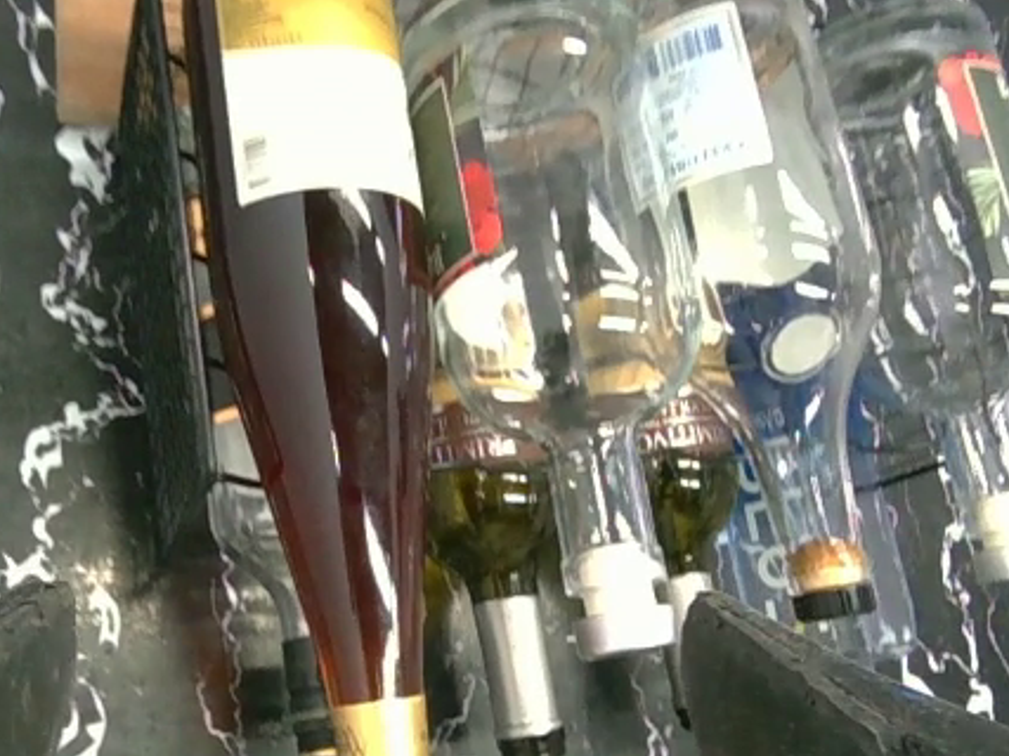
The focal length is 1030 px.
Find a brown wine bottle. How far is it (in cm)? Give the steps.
Position in the image: (294, 55)
Edge pixels: (243, 421), (426, 399)
Size in pixels = √((426 − 243)² + (421 − 399)²) = 184 px
Physical size ≈ 5.9 cm
Depth = focal length × physical size ÷ size in pixels = 1030 × 5.9 ÷ 184 = 33.0 cm
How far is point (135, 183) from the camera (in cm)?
45.2
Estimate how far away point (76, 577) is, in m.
0.434
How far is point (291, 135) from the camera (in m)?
0.323
